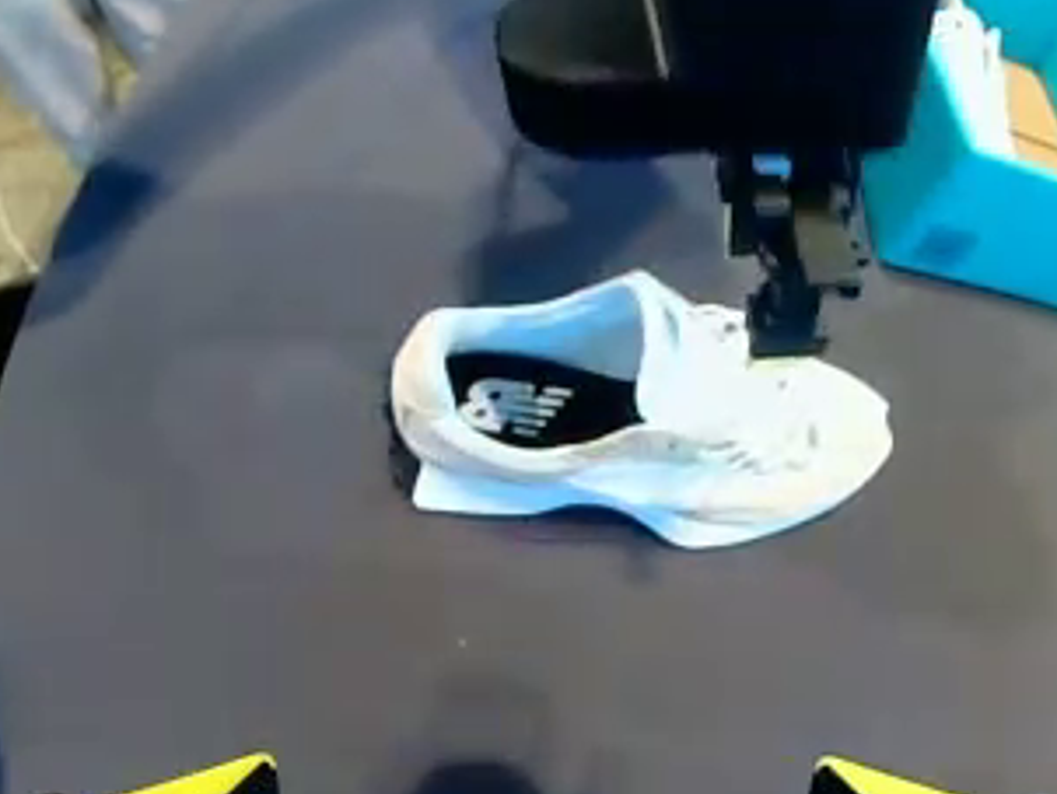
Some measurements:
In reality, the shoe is 12.7 centimeters wide.
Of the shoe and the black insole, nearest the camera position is the shoe.
